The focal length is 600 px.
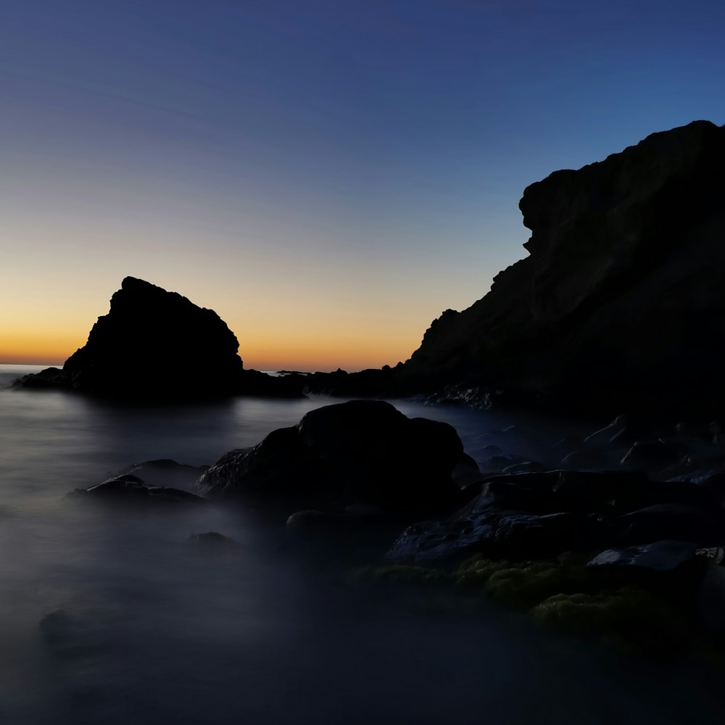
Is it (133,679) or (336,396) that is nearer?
(133,679)

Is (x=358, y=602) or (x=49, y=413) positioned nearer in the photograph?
(x=358, y=602)

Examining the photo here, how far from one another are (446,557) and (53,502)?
23.8 ft

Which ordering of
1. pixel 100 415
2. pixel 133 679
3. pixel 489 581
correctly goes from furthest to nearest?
1. pixel 100 415
2. pixel 489 581
3. pixel 133 679

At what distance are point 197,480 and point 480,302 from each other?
117 ft

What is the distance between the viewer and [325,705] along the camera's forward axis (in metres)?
3.94

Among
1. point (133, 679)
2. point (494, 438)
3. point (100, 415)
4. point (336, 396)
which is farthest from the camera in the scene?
point (336, 396)

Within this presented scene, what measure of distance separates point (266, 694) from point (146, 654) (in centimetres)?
109

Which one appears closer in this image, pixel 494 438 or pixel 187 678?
pixel 187 678

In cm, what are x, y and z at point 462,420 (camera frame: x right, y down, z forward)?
(429, 246, 2577)

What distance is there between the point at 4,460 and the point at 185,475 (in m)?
6.87

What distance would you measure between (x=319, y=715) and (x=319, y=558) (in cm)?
274

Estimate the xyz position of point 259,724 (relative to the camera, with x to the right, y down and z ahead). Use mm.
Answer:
(-635, 2225, 3709)

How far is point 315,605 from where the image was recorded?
5.46 metres

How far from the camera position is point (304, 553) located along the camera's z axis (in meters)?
6.76

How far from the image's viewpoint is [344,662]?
14.7 ft

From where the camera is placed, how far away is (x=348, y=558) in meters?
6.45

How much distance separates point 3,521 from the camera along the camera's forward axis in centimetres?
874

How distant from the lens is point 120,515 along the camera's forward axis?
28.1 ft

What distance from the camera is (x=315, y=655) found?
15.1ft

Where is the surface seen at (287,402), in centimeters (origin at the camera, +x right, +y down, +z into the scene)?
(-588, 315, 4731)

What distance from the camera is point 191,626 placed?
5117 millimetres

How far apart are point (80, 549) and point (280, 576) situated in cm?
276
